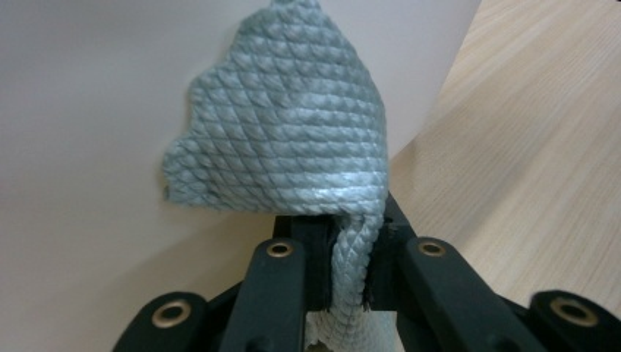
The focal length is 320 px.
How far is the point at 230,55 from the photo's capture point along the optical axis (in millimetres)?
65

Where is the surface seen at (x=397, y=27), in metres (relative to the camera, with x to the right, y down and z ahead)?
(0.025, -0.042, 0.089)

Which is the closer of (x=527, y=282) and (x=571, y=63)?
(x=527, y=282)

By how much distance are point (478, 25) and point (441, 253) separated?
0.915 ft

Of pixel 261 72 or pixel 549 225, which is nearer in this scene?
pixel 261 72

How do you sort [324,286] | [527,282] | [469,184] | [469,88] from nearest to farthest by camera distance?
1. [324,286]
2. [527,282]
3. [469,184]
4. [469,88]

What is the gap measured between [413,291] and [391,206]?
3.0 cm

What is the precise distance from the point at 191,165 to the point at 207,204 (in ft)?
0.037

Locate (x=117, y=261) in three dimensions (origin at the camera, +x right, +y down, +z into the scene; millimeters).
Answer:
(-47, 21, 78)

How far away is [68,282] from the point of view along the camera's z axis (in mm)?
73

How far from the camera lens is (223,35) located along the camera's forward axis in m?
0.063

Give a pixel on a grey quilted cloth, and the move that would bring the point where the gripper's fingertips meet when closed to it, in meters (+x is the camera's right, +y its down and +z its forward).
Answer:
(281, 128), offset (-0.017, -0.017, -0.040)

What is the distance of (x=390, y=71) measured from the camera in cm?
9.8

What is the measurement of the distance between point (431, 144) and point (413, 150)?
0.013m

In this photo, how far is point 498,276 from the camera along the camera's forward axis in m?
0.147

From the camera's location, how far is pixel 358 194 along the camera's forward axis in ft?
0.263

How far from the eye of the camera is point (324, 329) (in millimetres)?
90

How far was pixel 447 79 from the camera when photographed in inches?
9.09
